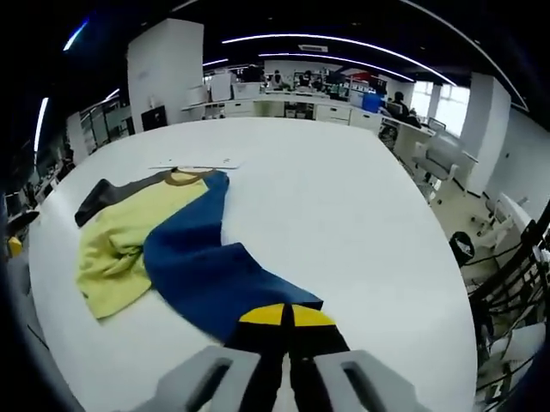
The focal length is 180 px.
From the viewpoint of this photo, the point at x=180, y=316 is 0.150m away.
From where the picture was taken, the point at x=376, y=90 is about 3.260m away.
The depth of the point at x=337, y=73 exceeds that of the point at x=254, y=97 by 1.927m.
